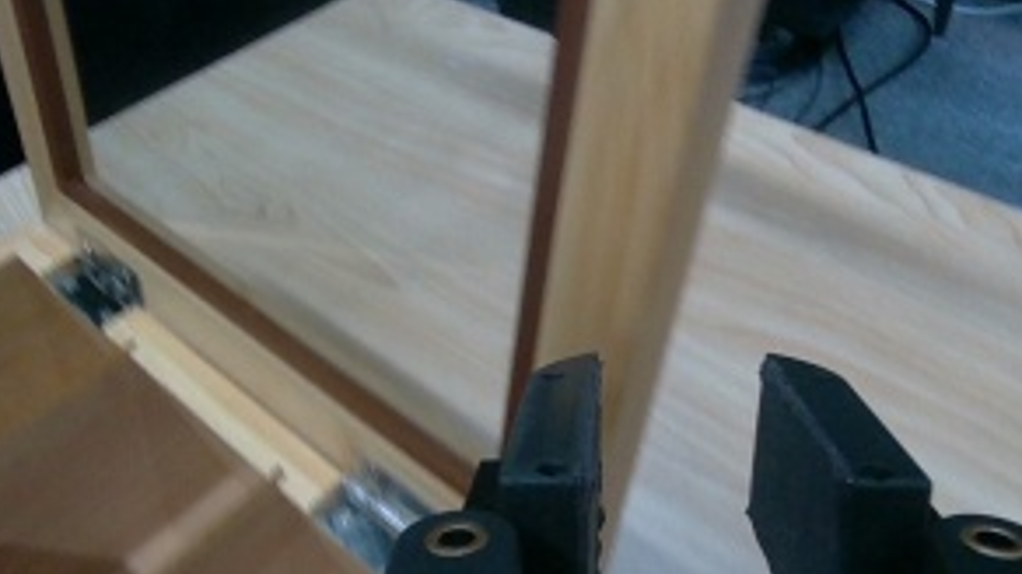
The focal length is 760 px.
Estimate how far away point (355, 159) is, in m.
0.384
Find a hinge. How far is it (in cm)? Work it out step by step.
Position in the image: (96, 285)
Edge pixels: (77, 308), (121, 263)
Size in pixels = √((121 - 77)² + (308 - 263)²) = 63 px
Actual size ≈ 1.9 cm
Depth = focal length × actual size / size in pixels = 760 × 1.9 / 63 = 22.9 cm
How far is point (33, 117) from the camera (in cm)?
22.4
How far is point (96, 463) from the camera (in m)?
0.217
